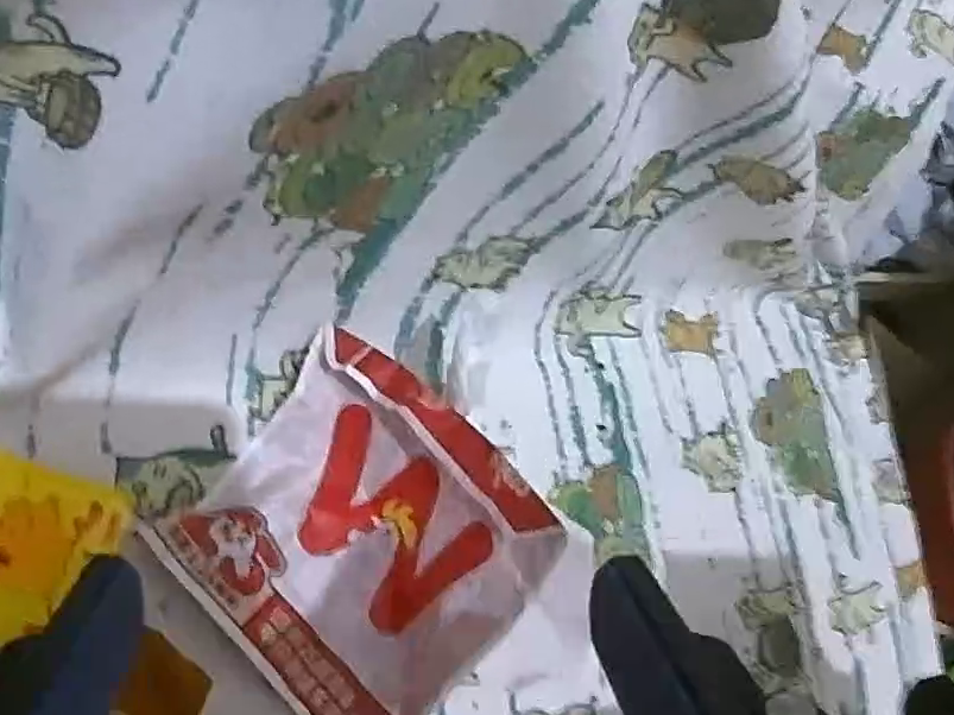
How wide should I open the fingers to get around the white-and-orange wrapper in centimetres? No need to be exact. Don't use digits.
Ten centimetres.
